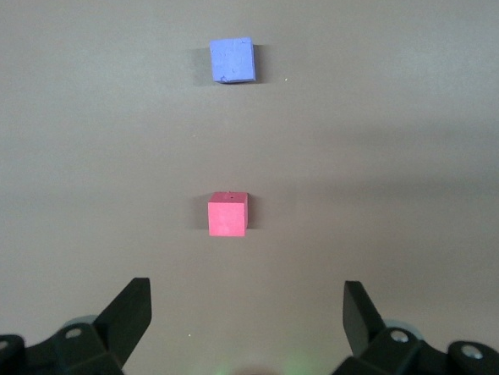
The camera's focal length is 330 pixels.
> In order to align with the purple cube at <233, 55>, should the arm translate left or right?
Left, I think.
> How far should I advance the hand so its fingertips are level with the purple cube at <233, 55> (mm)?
That'd be 336mm.
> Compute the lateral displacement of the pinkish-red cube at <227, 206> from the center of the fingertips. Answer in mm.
Approximately 57mm to the left.
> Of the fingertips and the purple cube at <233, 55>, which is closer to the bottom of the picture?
The fingertips are nearer the bottom of the picture than the purple cube at <233, 55>.
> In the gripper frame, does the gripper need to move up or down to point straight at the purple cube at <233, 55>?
Move the gripper up.
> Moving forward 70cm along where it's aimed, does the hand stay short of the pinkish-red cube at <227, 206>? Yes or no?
No
